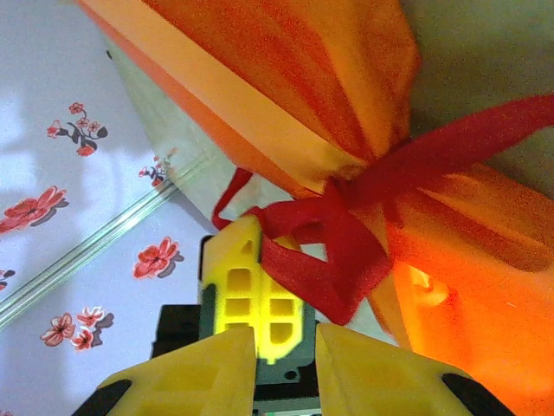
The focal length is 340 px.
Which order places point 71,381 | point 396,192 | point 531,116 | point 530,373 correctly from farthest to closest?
point 71,381 → point 530,373 → point 396,192 → point 531,116

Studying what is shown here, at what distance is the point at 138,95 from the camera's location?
0.497m

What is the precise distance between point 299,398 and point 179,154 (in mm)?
465

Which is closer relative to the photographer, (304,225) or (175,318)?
(304,225)

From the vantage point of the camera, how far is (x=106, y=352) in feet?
2.322

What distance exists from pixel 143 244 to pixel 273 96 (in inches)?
29.87

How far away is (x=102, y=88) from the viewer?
49.7cm

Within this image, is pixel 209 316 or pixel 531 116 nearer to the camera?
pixel 531 116

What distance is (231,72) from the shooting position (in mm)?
117

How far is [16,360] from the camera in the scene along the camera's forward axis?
0.684m

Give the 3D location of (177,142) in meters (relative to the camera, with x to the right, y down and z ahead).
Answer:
(-0.154, -0.099, 0.507)

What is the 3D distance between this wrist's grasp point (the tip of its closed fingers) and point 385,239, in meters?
0.056

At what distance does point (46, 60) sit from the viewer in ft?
1.345

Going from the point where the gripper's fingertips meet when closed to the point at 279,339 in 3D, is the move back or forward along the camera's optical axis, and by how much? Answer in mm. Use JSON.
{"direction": "forward", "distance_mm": 55}

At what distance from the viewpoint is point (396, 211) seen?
126mm

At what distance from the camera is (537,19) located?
0.100 m

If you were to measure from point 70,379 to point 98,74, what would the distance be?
603 millimetres

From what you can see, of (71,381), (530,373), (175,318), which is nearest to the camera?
(530,373)

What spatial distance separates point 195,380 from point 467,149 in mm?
105

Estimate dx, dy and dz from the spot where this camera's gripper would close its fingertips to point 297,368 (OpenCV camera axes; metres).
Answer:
(0.006, 0.037, 0.061)

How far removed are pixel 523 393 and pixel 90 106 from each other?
58.1cm

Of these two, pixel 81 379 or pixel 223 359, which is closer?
pixel 223 359

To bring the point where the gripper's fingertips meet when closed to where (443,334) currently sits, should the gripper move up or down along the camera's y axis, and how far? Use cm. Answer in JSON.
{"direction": "down", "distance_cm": 2.5}

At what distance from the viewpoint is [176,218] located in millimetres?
828

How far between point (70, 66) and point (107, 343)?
55.7cm

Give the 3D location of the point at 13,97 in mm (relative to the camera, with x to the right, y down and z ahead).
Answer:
(-330, -138, 414)

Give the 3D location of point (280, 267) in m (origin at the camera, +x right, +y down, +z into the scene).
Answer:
(0.001, 0.023, 0.132)
